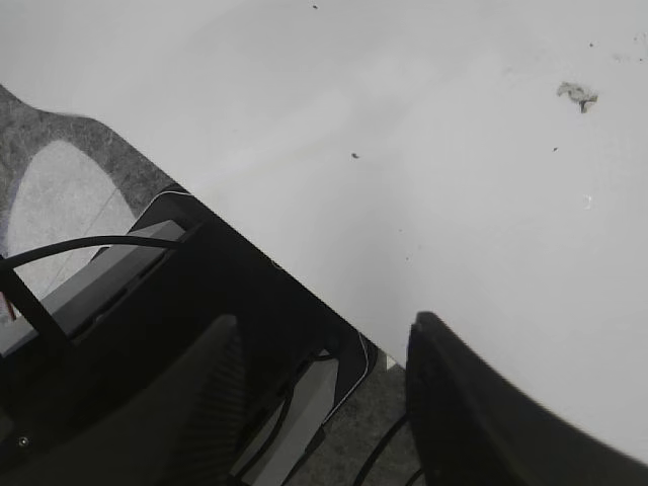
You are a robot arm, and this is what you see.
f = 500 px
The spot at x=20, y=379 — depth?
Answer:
Around 461 millimetres
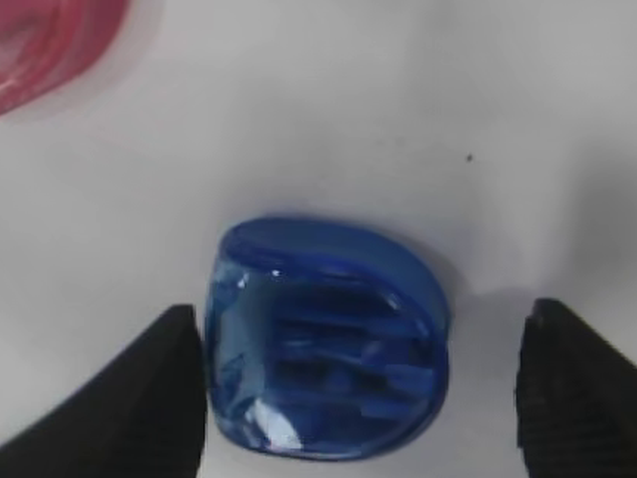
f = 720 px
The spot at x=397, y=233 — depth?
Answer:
Around 124 millimetres
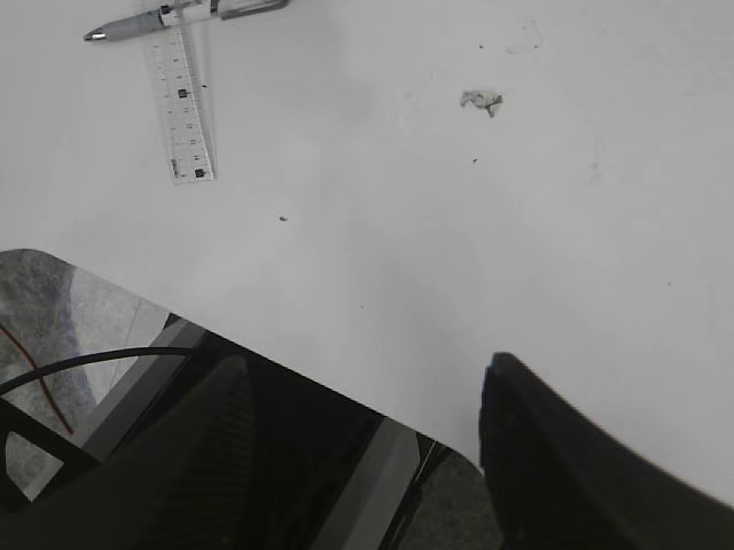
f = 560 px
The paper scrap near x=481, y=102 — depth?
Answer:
Around 334 millimetres
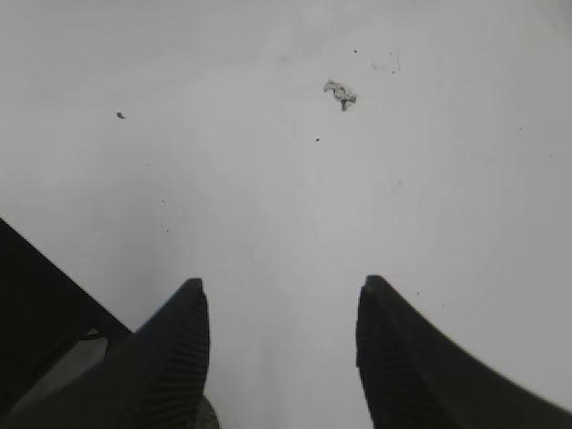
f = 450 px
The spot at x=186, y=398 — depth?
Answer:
Around 96 millimetres
